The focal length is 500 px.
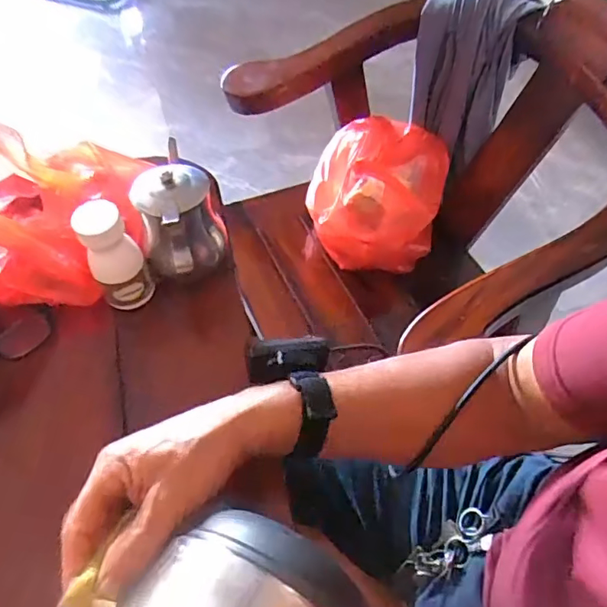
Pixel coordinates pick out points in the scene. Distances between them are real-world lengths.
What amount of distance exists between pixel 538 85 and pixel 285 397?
1.928 ft

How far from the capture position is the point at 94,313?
50.1 cm

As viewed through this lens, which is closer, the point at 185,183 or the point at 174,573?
the point at 174,573

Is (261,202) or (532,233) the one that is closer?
(261,202)

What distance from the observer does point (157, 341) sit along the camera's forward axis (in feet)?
1.800

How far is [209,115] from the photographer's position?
1.539m

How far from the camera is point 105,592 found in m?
0.290

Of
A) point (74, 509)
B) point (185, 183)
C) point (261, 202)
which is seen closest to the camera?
point (74, 509)

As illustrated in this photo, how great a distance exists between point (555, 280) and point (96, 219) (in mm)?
468

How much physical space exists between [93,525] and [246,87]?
66.2 cm

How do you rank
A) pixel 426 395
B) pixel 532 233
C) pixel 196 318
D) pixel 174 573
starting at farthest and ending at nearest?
pixel 532 233, pixel 196 318, pixel 426 395, pixel 174 573

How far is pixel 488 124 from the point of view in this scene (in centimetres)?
76.3

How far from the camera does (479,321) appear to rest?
22.08 inches

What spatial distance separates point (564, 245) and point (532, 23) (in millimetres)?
332

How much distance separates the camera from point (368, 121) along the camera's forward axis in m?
0.787

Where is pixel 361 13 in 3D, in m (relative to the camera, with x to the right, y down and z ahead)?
(0.227, -1.139, 1.982)

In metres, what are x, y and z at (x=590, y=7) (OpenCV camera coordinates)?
(0.339, -0.350, 0.596)

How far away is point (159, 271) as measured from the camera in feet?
1.686

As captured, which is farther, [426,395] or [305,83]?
[305,83]

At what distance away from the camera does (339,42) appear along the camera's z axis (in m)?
0.746

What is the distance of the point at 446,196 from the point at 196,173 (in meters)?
0.499

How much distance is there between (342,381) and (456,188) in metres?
0.543

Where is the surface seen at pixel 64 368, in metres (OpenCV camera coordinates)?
(-0.235, 0.063, 0.496)
